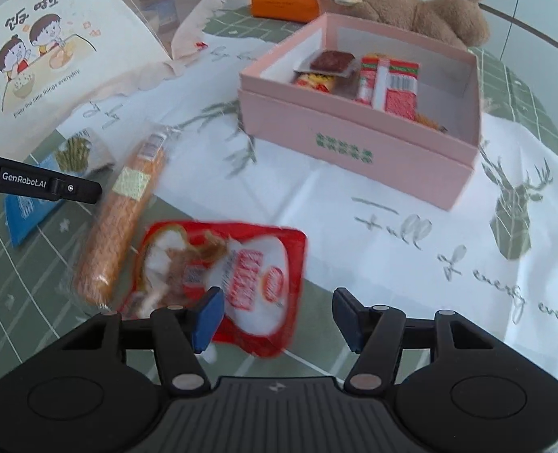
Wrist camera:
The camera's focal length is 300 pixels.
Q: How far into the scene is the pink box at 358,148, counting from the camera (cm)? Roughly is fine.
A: 22 centimeters or so.
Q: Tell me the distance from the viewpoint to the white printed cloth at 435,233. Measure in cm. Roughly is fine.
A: 21 centimeters or so.
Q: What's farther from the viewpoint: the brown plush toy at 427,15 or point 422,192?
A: It would be the brown plush toy at 427,15.
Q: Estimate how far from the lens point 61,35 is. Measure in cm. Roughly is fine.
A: I'd estimate 28 centimeters.
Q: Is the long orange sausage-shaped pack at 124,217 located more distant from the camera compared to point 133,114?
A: no
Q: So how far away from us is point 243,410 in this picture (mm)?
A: Close to 49 millimeters.
